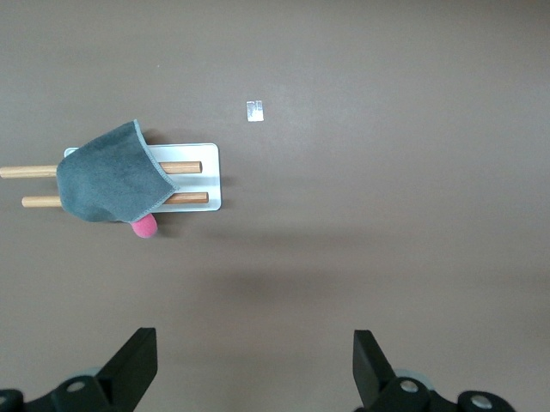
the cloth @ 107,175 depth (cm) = 39
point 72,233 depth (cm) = 54
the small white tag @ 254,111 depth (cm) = 52
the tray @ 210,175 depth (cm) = 53
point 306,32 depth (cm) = 50
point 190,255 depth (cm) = 55
